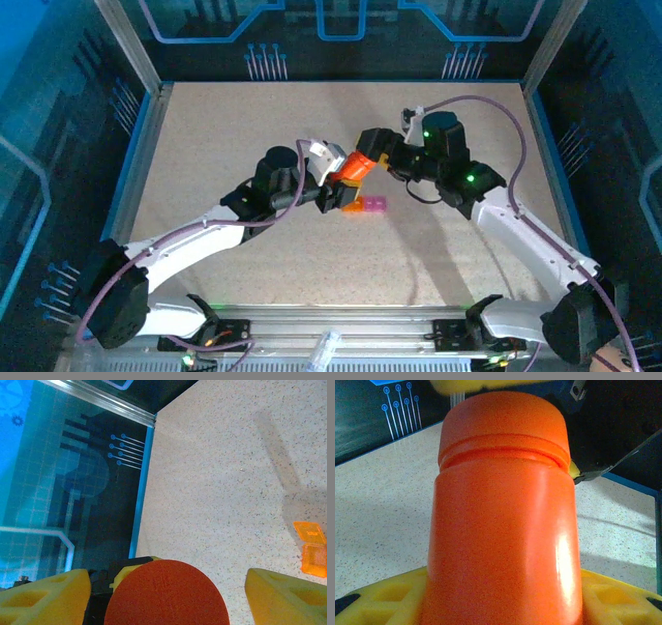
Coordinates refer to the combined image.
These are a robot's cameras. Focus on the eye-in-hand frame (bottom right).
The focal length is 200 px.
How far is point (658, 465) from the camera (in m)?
0.535
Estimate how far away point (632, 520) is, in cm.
45.6
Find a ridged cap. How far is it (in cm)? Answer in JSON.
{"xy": [503, 426], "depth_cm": 5.6}
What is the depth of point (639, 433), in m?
0.093
